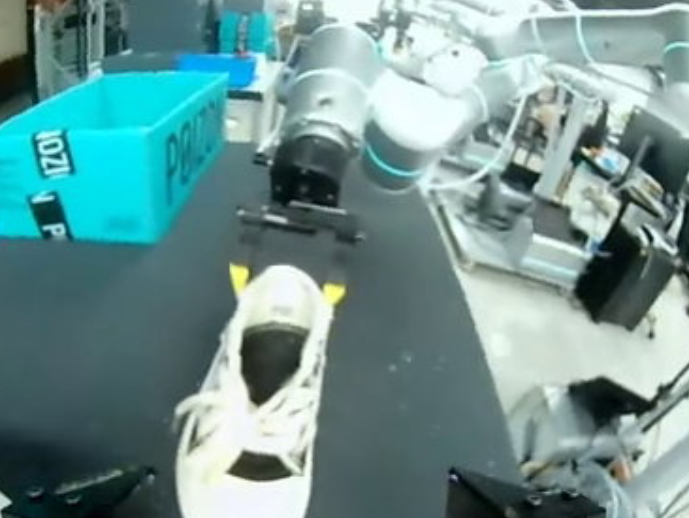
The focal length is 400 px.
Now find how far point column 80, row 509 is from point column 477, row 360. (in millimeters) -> 448
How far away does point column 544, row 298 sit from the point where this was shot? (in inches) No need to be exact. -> 85
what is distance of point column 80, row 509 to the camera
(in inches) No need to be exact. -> 2
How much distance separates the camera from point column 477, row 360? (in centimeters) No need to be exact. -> 44
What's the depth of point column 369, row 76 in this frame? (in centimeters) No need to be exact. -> 47
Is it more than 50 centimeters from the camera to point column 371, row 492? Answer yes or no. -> No.
